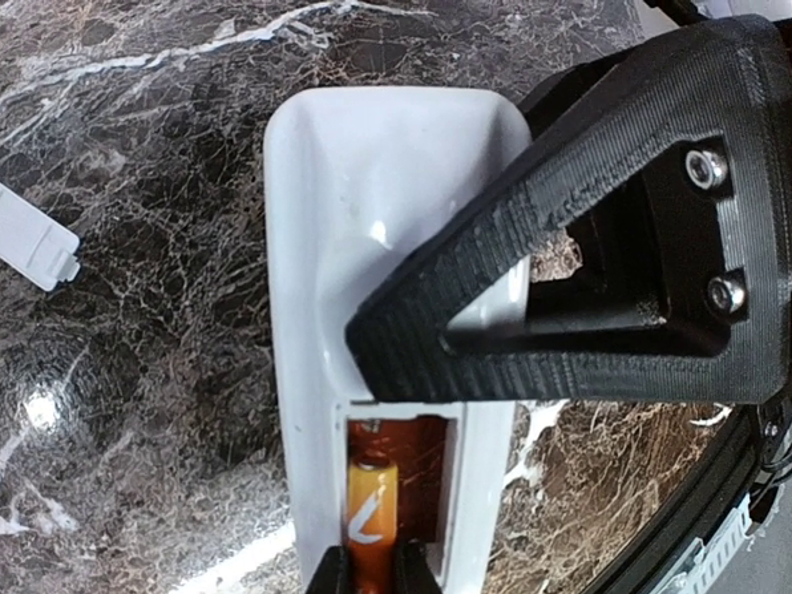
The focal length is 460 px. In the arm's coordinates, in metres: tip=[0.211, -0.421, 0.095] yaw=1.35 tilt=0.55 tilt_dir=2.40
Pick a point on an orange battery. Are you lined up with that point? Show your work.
Orange battery: pixel (371, 475)
Spot straight below the gripper: (373, 562)
Error right in the image ≈ -0.002 m
Error up in the image ≈ 0.024 m
Image right, in the arm's axes = (cos(yaw), sin(yaw)) = (cos(1.35), sin(1.35)) = (0.219, 0.976)
Image up, in the arm's axes = (-sin(yaw), cos(yaw)) = (-0.976, 0.219)
Move = error right · image right + error up · image up = -0.002 · (0.219, 0.976) + 0.024 · (-0.976, 0.219) = (-0.024, 0.003) m
New position = tip + move = (0.211, -0.421) + (-0.024, 0.003) = (0.187, -0.418) m
Length of the move = √((-0.024)² + 0.003²) = 0.024 m
Lined up (within 0.02 m)? 0.024 ≥ 0.02, so no
